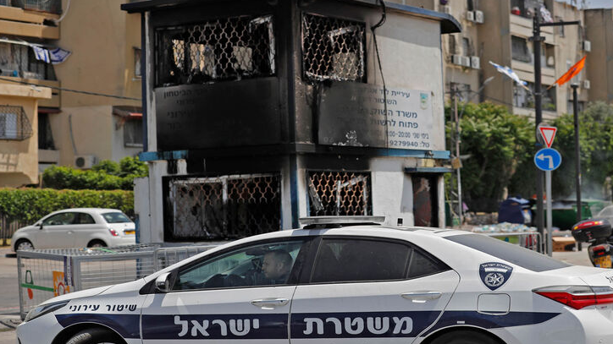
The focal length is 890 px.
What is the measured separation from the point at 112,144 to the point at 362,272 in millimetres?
39148

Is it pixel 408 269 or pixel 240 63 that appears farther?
pixel 240 63

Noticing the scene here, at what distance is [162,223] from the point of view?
13.7m

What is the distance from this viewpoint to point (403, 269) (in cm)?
648

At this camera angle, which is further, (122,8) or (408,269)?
(122,8)

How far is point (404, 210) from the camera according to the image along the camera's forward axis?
14256mm

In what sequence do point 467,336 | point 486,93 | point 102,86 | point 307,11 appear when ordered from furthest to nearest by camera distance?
1. point 486,93
2. point 102,86
3. point 307,11
4. point 467,336

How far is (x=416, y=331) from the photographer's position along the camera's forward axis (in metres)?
6.21

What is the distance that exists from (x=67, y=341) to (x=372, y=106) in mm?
7436

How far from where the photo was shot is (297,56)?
1272 cm

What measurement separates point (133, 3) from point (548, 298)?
30.2 feet

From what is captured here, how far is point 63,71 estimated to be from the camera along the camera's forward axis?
45067 mm

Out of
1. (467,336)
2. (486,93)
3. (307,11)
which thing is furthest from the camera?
(486,93)

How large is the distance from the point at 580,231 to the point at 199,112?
6.59m

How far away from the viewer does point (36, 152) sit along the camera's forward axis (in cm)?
4143

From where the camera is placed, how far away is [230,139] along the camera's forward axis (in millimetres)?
13076

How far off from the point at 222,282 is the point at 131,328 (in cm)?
79

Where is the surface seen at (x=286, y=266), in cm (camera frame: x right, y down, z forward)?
(-15, 72, 678)

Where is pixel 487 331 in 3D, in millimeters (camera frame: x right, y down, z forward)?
(1245, 1102, 6102)

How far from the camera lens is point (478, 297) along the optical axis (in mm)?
6155

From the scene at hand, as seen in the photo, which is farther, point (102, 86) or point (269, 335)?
point (102, 86)

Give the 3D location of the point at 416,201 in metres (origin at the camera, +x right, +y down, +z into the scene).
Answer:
(1.81, 0.49, 14.58)

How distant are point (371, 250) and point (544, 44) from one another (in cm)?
5688
